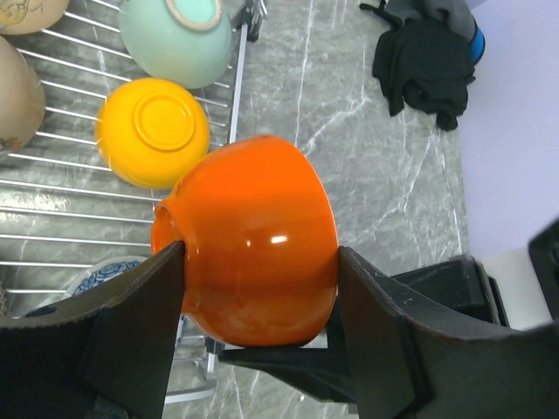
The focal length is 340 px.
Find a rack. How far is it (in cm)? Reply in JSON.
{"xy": [71, 216], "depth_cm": 35.0}
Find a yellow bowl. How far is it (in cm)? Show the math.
Pixel: (152, 128)
Edges: (112, 170), (189, 93)
Span in the image = √((189 − 112)² + (170 − 93)²) = 109 px
Real span ≈ 10.2 cm
Depth = focal length × real span ÷ span in the image = 340 × 10.2 ÷ 109 = 31.8 cm
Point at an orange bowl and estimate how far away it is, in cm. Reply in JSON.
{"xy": [249, 211], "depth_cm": 14.0}
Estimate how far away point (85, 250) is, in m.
0.355
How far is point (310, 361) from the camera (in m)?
0.156
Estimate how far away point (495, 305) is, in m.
0.159
